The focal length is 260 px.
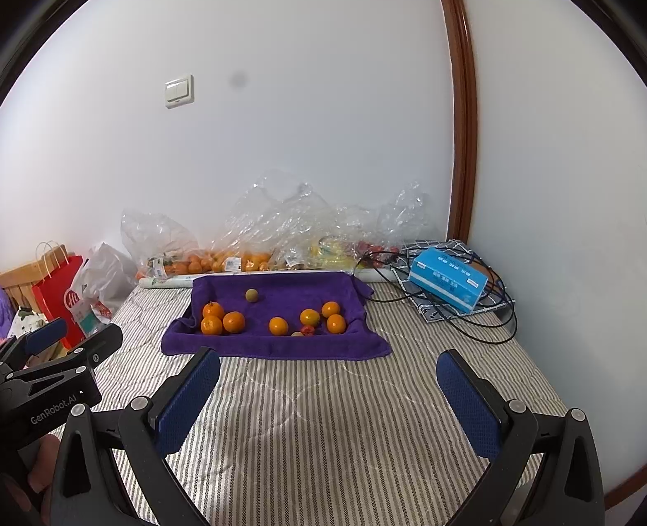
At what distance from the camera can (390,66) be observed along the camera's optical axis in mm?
524

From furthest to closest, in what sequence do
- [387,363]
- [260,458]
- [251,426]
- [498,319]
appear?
[498,319] > [387,363] > [251,426] > [260,458]

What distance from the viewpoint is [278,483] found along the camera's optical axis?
203 mm

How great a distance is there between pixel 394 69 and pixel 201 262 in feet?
2.476

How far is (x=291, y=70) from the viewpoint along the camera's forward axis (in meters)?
0.517

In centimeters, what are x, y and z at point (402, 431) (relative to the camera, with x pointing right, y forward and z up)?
(9.9, 25.9, -21.1)

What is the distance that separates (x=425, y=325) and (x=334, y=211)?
0.364 m

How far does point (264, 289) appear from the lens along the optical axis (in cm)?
55.3

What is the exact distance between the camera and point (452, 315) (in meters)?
0.443

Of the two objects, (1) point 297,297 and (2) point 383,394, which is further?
(1) point 297,297

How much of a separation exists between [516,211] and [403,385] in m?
0.468

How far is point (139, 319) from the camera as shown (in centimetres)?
46.8

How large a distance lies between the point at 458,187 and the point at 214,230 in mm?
724

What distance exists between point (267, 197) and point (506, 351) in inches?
24.49

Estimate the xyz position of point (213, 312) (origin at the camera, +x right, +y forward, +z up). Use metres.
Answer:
(-0.207, 0.441, -0.091)

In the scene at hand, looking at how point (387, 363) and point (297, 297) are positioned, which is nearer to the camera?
point (387, 363)

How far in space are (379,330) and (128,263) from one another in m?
0.815

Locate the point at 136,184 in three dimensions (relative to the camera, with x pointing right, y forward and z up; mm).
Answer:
(-567, 594, 248)

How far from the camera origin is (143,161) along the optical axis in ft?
1.872

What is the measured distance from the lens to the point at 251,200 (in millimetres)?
608

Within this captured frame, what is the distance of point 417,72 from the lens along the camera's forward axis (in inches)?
20.91

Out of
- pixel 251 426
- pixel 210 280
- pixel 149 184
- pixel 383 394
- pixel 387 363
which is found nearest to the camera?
pixel 251 426

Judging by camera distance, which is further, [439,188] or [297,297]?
[439,188]
